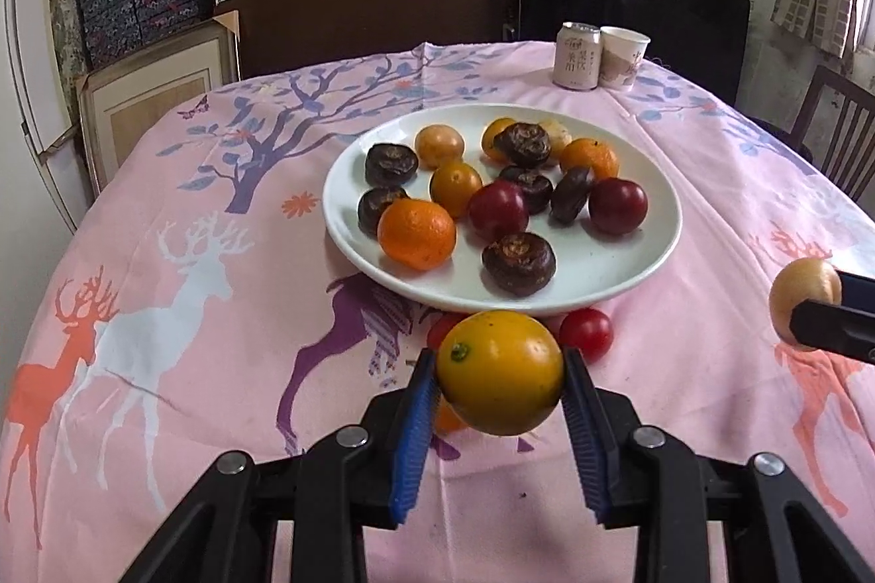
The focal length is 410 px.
### Which of these is closer to the viewer: the drink can or the white plate?
A. the white plate B. the drink can
A

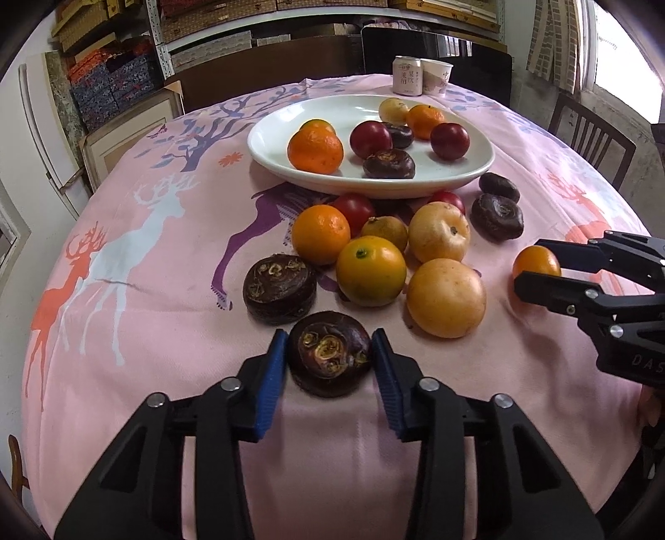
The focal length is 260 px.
### Which of these is closer to the viewer: the paper cup or the orange at x=322, y=231?
A. the orange B. the paper cup
A

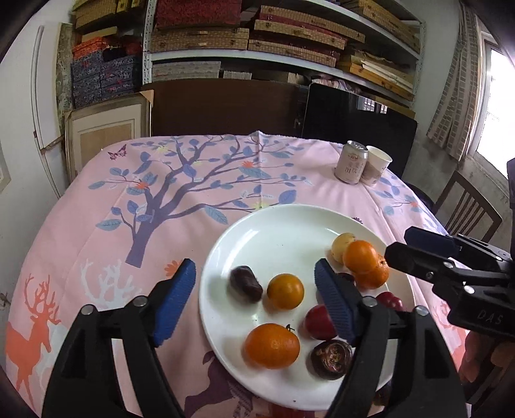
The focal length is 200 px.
### Which of these is closer to the viewer: the white plate or the dark wrinkled fruit at x=242, y=277?
A. the dark wrinkled fruit B. the white plate
A

